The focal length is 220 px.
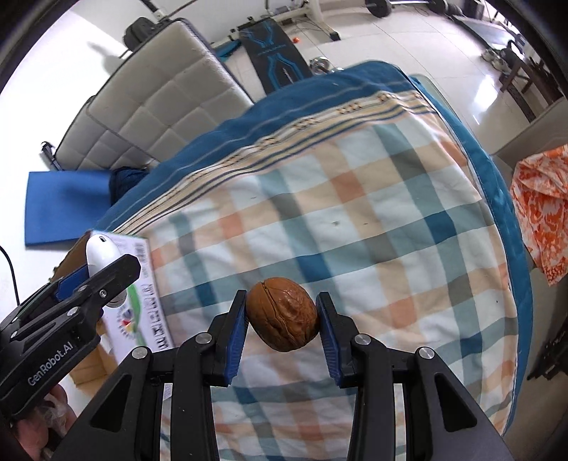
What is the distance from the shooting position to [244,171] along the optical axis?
254mm

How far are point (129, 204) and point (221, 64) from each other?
45.5 centimetres

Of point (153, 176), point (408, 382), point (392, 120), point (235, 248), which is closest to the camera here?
point (408, 382)

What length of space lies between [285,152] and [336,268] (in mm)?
140

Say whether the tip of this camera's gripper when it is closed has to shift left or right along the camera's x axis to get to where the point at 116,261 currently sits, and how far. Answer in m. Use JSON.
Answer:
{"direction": "left", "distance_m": 0.104}

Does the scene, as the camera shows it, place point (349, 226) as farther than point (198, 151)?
No

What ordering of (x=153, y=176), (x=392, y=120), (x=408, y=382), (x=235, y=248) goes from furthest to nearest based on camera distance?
1. (x=153, y=176)
2. (x=235, y=248)
3. (x=392, y=120)
4. (x=408, y=382)

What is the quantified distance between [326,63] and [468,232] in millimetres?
1289

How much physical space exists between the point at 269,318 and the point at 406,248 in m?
0.169

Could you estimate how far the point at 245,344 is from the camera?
0.244 meters

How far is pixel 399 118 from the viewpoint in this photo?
0.184 meters

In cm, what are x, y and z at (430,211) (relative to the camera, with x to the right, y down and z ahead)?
(15.2, -3.0, 18.4)

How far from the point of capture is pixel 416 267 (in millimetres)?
192

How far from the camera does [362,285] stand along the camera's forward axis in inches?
8.27

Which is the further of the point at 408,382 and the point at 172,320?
the point at 172,320

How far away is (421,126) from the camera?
0.174 m

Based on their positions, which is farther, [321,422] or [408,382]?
[321,422]

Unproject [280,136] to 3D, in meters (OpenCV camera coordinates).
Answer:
(0.000, -0.122, 0.236)

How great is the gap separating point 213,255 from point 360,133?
22.5 cm

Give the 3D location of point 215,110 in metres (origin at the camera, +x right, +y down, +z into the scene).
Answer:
(-0.208, -0.415, 0.586)

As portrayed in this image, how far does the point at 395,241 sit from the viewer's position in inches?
7.92

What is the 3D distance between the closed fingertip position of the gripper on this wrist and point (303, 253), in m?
0.107

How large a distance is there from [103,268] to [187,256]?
0.181m

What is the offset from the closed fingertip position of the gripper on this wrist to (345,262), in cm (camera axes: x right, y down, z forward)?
(6.6, -1.4, 8.8)

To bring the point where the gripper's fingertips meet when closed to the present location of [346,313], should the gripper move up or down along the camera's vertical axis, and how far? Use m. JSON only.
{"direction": "down", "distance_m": 0.039}

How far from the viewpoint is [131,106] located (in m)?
0.438

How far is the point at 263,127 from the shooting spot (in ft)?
0.795
